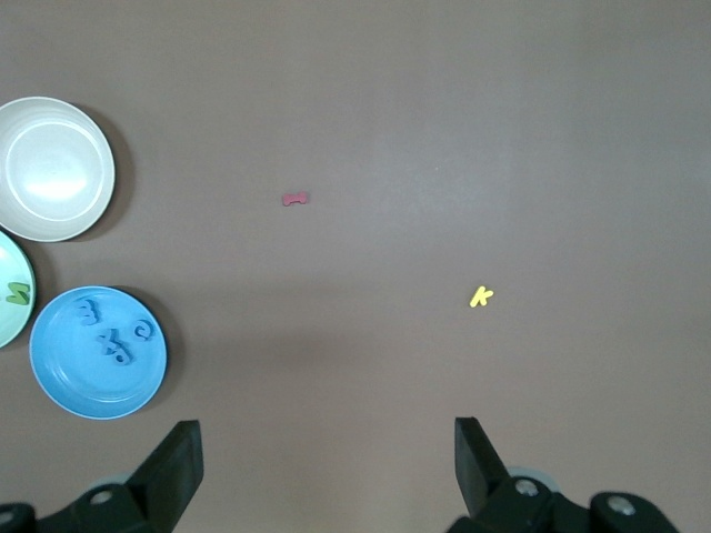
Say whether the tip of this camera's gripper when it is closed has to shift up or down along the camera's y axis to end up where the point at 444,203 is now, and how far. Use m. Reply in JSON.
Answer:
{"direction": "up", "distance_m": 0.152}

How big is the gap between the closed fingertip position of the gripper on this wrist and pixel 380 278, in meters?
0.47

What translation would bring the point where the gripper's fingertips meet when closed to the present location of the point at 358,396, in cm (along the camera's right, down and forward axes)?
(1.1, 13.5, 48.7)

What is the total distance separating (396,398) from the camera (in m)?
0.65

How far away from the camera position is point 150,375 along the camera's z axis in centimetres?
63.5

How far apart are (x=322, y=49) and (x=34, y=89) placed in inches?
16.33

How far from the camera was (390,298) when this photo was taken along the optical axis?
0.63m

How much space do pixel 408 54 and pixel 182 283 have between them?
0.46 meters

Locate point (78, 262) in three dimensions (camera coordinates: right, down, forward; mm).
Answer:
(-416, -8, 634)

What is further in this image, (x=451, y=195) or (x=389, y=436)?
(x=389, y=436)

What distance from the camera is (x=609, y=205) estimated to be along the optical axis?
615 mm

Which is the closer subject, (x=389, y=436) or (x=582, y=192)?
(x=582, y=192)

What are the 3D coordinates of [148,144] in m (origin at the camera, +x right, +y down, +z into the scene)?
(-0.302, -0.178, 0.614)

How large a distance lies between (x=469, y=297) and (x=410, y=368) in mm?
138

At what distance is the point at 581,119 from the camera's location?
23.72 inches

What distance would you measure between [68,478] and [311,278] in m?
0.50

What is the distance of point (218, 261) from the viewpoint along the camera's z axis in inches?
24.86

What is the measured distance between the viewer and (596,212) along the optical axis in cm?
61.6

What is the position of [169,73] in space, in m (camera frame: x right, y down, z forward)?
(-0.267, -0.275, 0.603)

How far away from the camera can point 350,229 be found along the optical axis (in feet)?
2.05

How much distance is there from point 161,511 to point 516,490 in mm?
95

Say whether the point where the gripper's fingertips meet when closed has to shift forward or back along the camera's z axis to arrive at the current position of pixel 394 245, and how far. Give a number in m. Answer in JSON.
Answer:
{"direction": "forward", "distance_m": 0.462}

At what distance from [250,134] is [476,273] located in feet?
1.25

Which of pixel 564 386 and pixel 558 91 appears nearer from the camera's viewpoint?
pixel 558 91

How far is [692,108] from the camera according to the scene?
1.964 feet
